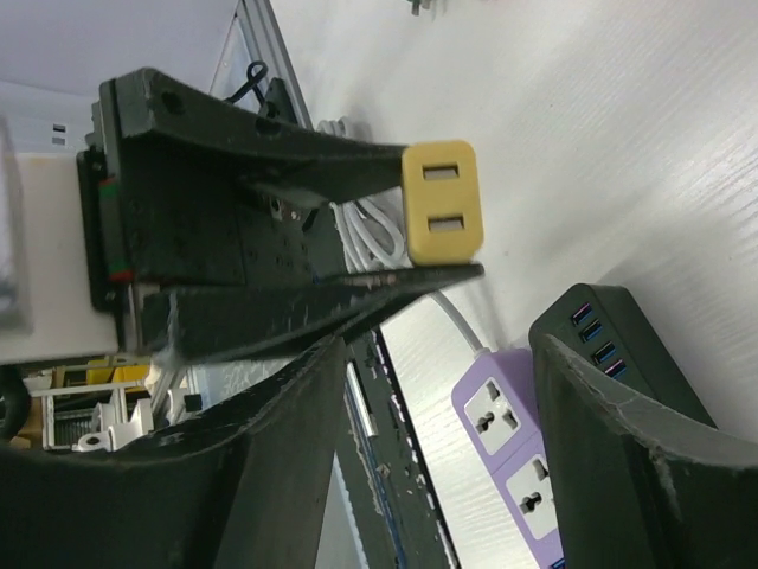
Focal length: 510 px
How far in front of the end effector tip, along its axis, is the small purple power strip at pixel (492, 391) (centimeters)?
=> 6 centimeters.
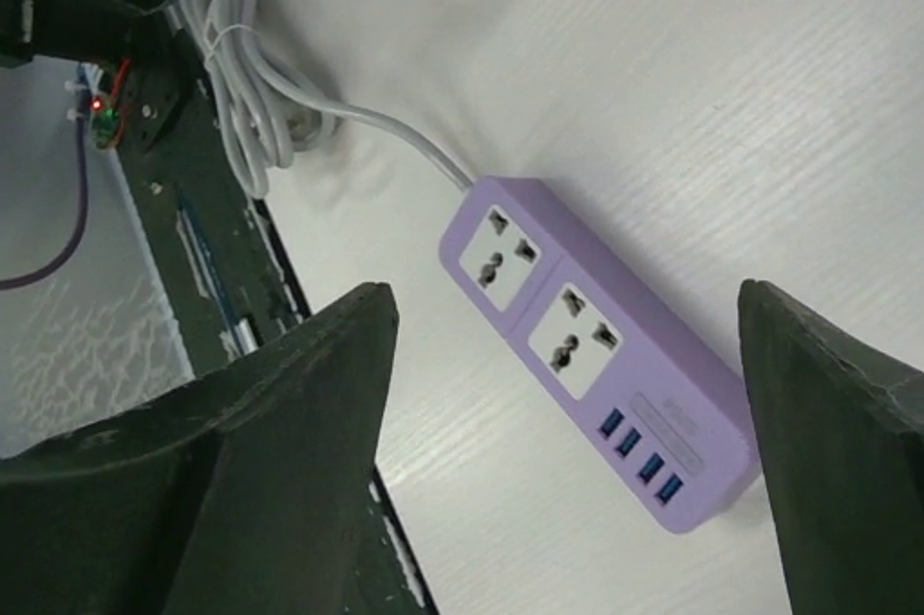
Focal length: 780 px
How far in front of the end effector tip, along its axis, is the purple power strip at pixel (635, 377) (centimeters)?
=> 5 centimeters.
